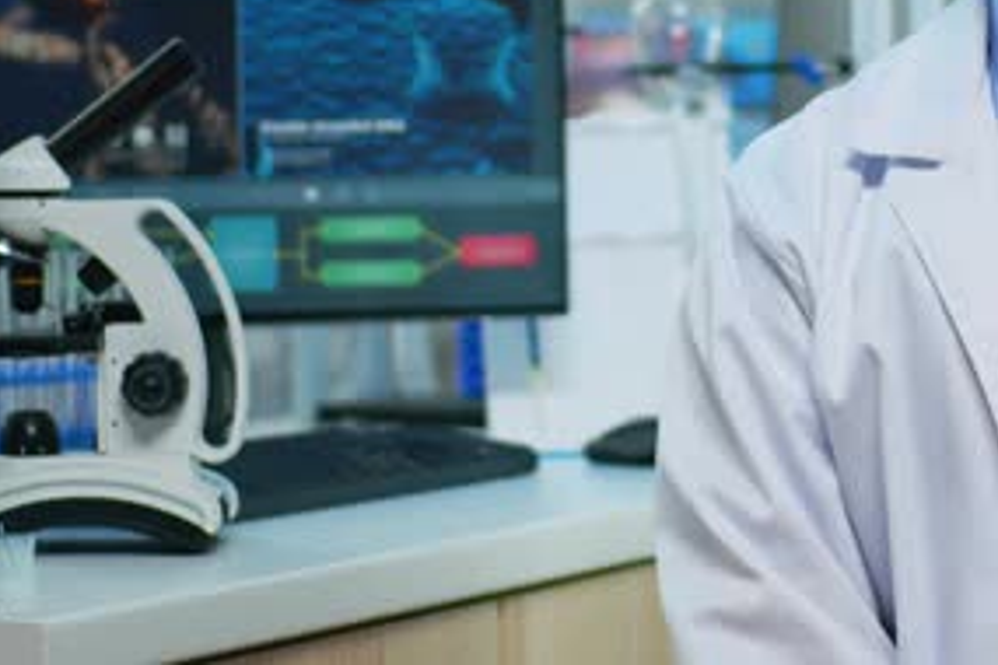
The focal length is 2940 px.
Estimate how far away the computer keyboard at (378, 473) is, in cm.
227.1
